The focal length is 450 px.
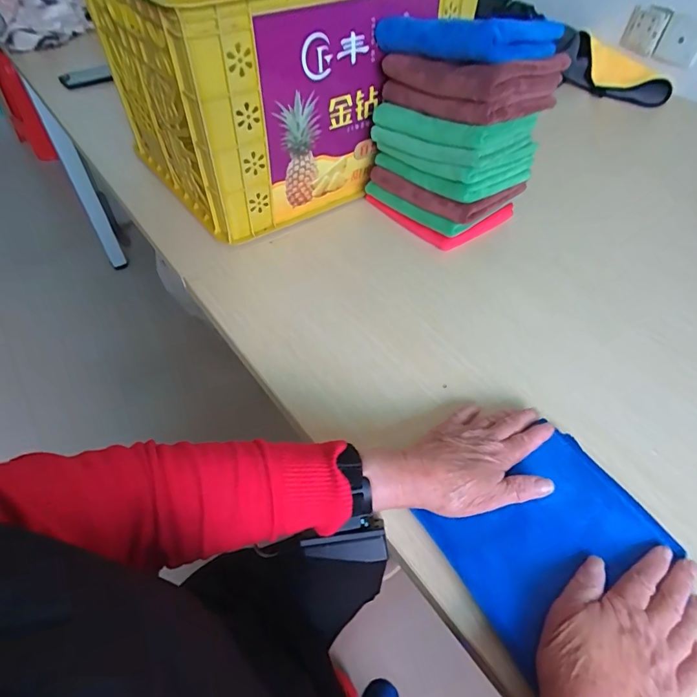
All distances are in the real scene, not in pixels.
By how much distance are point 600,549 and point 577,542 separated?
0.72 inches

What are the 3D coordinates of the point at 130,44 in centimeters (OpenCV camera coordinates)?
(-31.0, -43.2, 63.5)

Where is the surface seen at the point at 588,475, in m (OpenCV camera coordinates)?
(0.220, 0.116, 0.408)

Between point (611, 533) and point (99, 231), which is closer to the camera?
point (611, 533)

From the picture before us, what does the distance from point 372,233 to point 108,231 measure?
5.614 ft

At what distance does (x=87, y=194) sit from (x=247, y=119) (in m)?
1.665

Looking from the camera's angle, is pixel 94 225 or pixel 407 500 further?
pixel 94 225

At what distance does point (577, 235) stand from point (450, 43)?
31.6 cm

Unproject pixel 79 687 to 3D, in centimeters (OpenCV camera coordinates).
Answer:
(-9.1, 11.4, 15.1)

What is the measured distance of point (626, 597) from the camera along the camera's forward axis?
1.071 feet

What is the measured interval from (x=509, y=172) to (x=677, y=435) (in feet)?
1.319

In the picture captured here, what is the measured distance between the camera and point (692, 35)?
1.111m

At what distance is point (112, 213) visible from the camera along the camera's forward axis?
1983mm

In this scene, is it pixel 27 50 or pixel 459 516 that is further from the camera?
pixel 27 50

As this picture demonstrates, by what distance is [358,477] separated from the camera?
34.1cm

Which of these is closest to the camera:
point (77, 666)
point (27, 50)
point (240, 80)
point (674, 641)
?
point (77, 666)

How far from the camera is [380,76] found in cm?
63.3

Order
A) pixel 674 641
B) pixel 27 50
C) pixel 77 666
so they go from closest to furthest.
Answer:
pixel 77 666
pixel 674 641
pixel 27 50

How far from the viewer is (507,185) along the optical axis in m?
0.654

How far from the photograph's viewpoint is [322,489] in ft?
1.085

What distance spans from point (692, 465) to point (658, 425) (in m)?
0.049

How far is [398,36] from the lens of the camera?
589mm

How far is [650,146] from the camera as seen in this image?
3.833 ft
